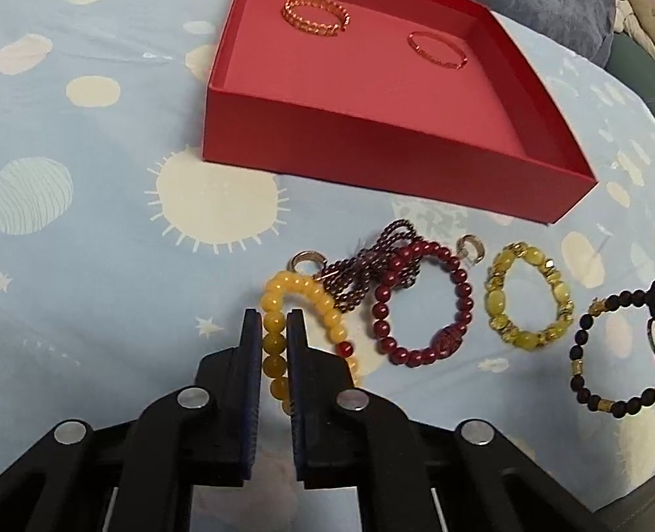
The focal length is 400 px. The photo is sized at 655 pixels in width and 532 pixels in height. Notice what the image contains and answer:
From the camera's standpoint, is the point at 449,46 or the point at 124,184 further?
the point at 449,46

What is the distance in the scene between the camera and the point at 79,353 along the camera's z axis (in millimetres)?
134

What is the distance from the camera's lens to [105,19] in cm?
22.7

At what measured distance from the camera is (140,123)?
193 mm

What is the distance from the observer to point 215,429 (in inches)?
3.00

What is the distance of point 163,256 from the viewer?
16.4 cm

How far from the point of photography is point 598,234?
0.28 meters

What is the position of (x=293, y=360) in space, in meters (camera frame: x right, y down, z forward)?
(-0.008, 0.024, 0.099)

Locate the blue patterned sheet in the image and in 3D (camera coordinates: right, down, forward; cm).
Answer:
[10, 130], at (-17.3, -7.1, 16.2)

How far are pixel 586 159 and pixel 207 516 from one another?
0.943ft

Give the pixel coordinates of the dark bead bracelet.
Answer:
[619,354]

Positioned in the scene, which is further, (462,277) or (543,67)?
(543,67)

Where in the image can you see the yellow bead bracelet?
(312, 307)

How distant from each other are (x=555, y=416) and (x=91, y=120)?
0.30 m

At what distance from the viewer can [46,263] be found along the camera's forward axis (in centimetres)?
14.3

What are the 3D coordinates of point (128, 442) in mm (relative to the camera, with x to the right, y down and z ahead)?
(-36, 35, 65)

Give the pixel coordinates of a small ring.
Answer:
(471,247)

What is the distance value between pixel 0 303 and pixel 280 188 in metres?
0.15

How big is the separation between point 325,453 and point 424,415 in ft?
0.36

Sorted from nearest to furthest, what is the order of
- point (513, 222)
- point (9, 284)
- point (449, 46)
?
point (9, 284)
point (513, 222)
point (449, 46)

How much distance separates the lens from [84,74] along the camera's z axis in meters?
0.20
